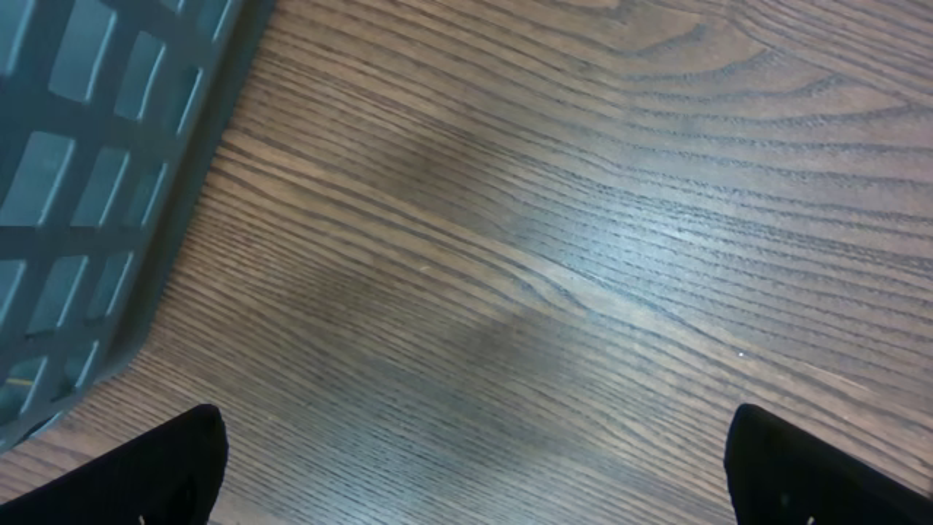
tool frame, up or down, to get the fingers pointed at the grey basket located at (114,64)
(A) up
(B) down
(A) up
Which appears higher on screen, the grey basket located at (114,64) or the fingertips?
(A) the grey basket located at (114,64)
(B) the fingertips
(A) the grey basket located at (114,64)
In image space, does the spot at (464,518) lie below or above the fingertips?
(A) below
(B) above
(A) below
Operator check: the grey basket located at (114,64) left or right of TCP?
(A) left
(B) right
(A) left
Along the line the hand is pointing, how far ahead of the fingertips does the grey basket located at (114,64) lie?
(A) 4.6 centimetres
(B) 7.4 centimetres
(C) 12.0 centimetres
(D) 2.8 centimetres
(B) 7.4 centimetres
